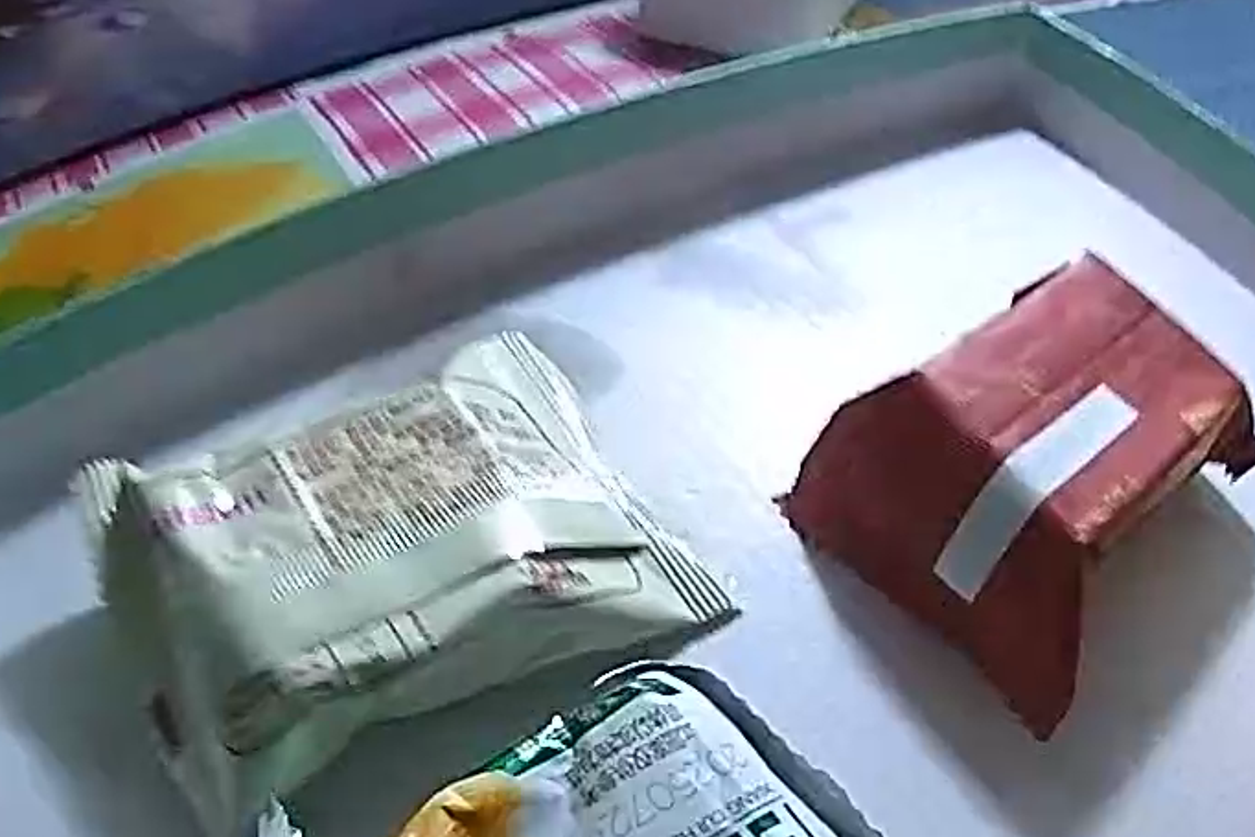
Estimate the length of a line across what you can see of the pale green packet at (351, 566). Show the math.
Physical size ~ 7.9 cm
Opposite edges: (143, 660), (600, 455)
Size in pixels = sqrt((600 - 143)**2 + (660 - 455)**2) = 501 px
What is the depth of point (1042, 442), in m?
0.16
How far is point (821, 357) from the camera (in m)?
0.21
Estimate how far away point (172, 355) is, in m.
0.19
